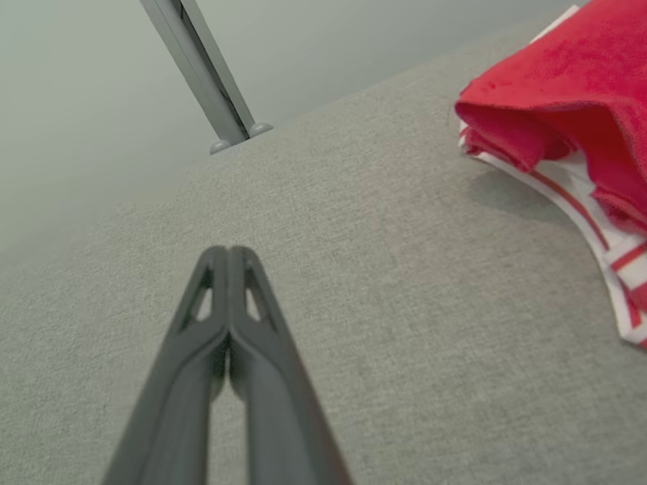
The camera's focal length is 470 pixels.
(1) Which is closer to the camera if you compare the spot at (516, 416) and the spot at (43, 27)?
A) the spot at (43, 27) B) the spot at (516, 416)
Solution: B
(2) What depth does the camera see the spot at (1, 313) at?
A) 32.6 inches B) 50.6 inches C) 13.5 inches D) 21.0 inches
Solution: C
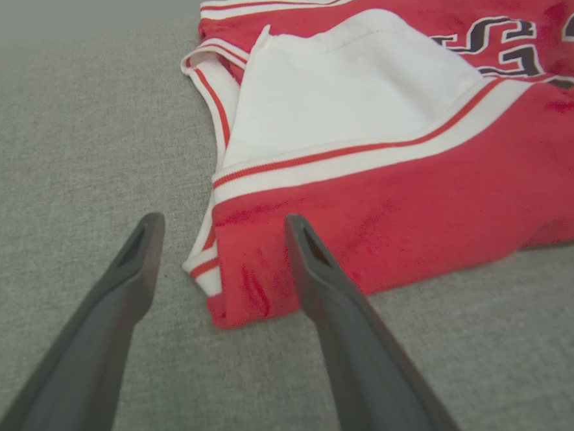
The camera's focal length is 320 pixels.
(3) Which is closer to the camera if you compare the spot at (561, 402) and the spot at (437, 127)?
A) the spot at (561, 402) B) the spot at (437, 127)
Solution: A
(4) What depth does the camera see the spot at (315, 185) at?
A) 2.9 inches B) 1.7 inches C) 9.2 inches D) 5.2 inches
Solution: D
